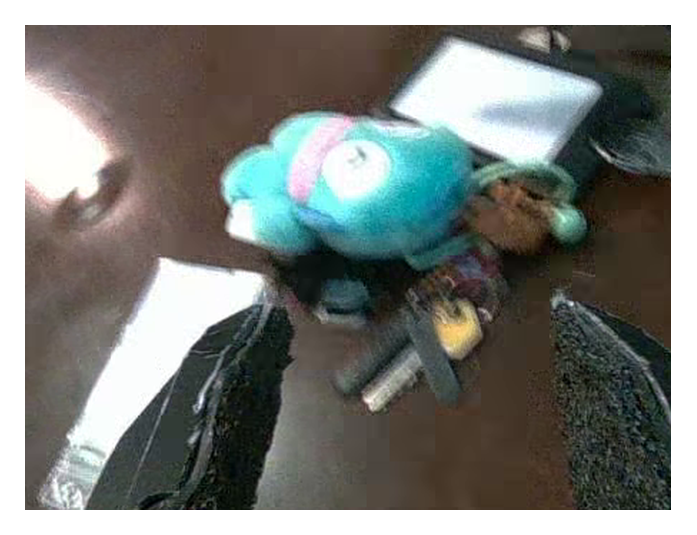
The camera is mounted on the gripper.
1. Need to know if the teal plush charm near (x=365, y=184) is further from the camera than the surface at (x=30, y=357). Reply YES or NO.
NO.
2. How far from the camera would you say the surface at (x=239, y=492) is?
82 millimeters.
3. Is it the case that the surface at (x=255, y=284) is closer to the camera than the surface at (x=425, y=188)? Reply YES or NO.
NO.
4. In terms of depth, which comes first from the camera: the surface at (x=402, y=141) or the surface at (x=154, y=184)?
The surface at (x=402, y=141).
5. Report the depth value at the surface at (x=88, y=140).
360 millimeters.
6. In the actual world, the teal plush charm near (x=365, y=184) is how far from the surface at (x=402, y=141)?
24 millimeters.
